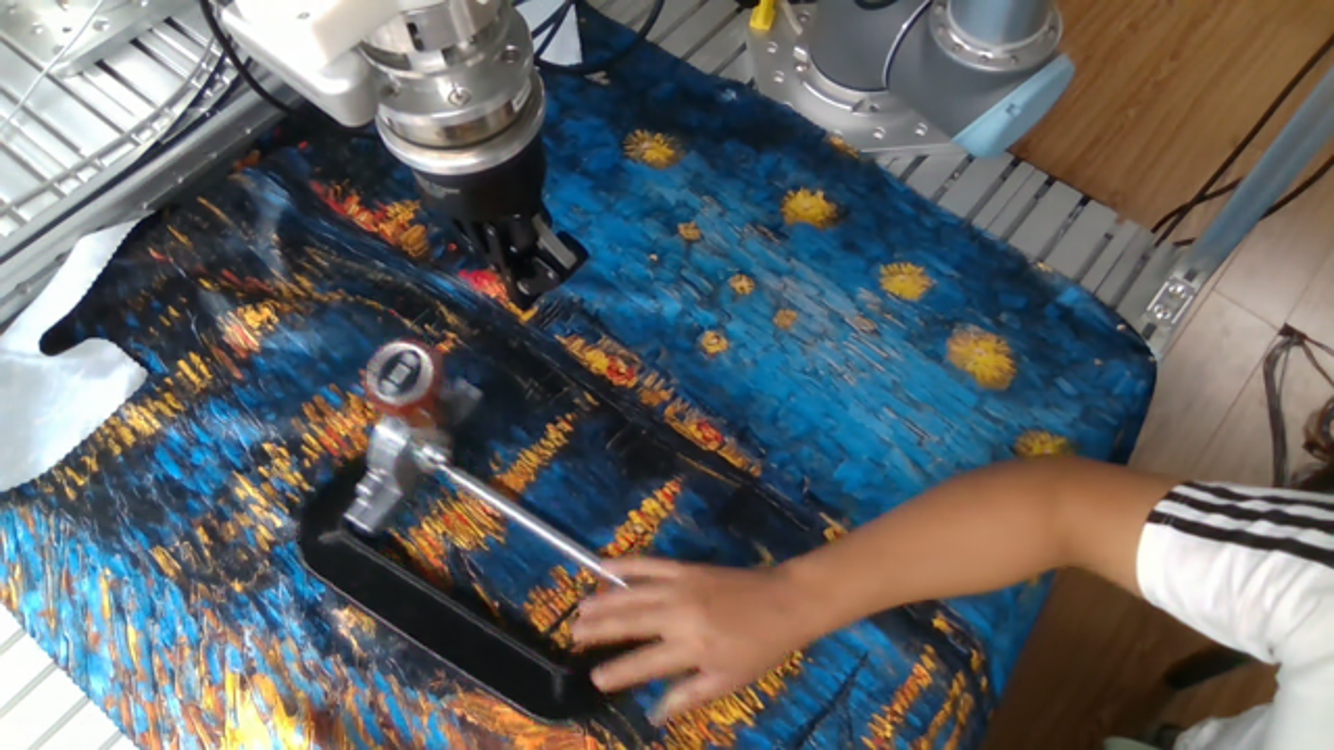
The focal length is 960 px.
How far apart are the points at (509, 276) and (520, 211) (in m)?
0.085
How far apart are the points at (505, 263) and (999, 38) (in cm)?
48.2
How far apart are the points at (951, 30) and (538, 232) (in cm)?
47.5
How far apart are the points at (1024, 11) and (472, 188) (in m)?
0.511
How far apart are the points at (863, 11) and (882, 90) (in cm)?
10.2
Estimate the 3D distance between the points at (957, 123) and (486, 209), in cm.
53.5
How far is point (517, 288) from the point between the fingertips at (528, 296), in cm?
2.7
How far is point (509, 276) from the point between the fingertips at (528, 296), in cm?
4.7
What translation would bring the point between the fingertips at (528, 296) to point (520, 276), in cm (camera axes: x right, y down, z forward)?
0.1, -0.9, -4.7
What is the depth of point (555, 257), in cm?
56.1
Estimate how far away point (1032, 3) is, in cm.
76.7
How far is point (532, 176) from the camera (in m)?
0.528
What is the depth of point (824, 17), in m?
0.954
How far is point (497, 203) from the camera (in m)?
0.523
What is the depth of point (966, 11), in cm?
80.2
